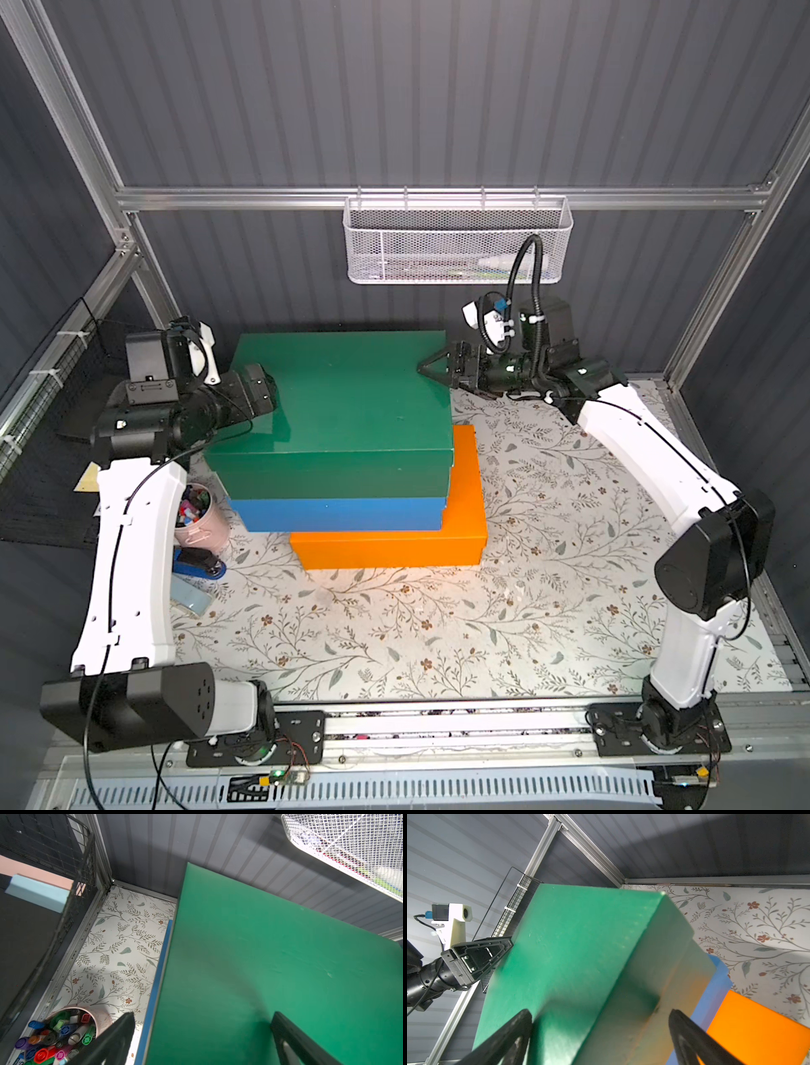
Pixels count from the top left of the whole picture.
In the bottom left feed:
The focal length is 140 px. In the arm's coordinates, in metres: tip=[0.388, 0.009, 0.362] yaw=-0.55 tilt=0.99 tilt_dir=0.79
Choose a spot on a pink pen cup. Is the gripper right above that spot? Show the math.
Pink pen cup: pixel (98, 1017)
Where the gripper would land: (201, 1019)
Offset right in the image ≈ -0.125 m
Offset up in the image ≈ 0.003 m
Image right, in the arm's axes = (cos(yaw), sin(yaw)) = (cos(-0.55), sin(-0.55)) = (0.853, -0.523)
Image up, in the arm's axes = (-sin(yaw), cos(yaw)) = (0.523, 0.853)
Move = offset right · image right + offset up · image up = -0.125 · (0.853, -0.523) + 0.003 · (0.523, 0.853) = (-0.105, 0.068) m
New position = tip + move = (0.388, 0.009) + (-0.105, 0.068) = (0.283, 0.077) m
Distance to move = √((-0.105)² + 0.068²) = 0.125 m
Lined up (within 0.02 m)? 0.125 ≥ 0.02, so no
